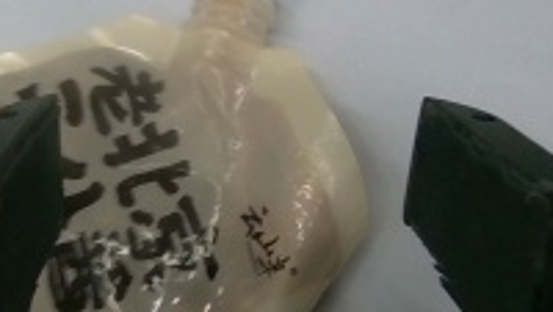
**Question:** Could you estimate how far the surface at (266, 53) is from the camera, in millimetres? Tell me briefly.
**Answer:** The surface at (266, 53) has a depth from the camera of 148 millimetres.

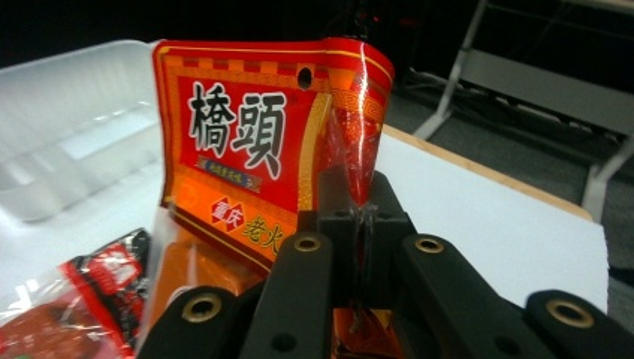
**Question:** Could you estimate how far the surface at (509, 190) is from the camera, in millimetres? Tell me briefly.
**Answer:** The surface at (509, 190) has a depth from the camera of 407 millimetres.

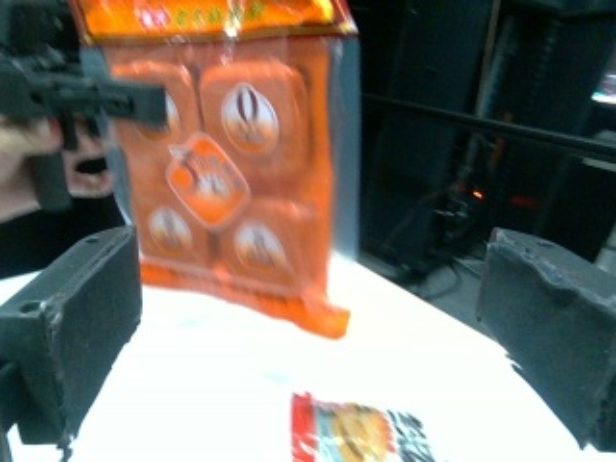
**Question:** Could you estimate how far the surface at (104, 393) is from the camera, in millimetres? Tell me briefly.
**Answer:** The surface at (104, 393) has a depth from the camera of 392 millimetres.

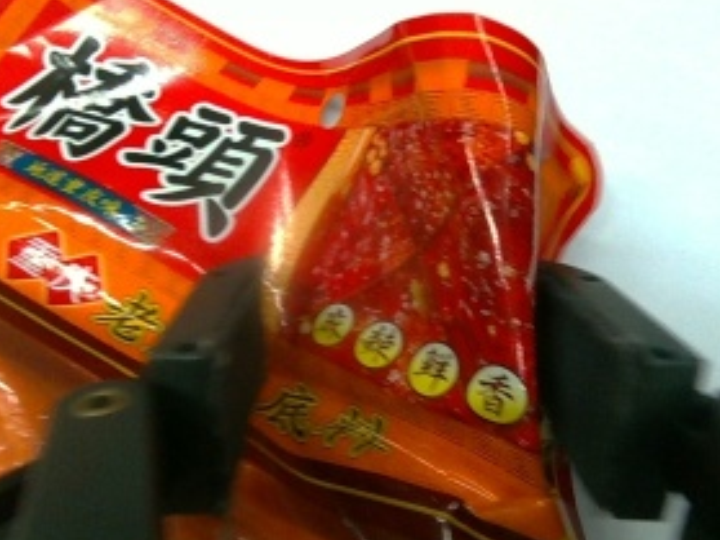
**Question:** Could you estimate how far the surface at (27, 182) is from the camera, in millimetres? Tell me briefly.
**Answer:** The surface at (27, 182) has a depth from the camera of 107 millimetres.

